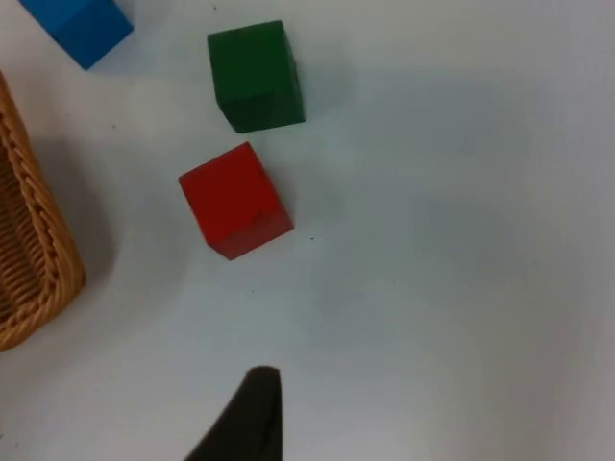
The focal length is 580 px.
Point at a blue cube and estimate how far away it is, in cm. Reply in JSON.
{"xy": [78, 25], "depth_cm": 40.6}
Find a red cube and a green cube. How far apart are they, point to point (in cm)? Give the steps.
Red cube: pixel (233, 201), depth ≈ 34.9 cm
Green cube: pixel (254, 74), depth ≈ 36.9 cm
Gap across the image ≈ 8.2 cm
Depth gap = 36.9 − 34.9 = 2.0 cm
Distance = √(gap across the image² + depth gap²) = √(8.2² + 2.0²) = 8.4 cm
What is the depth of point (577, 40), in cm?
39.8
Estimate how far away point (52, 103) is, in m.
0.44
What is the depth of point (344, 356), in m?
0.37
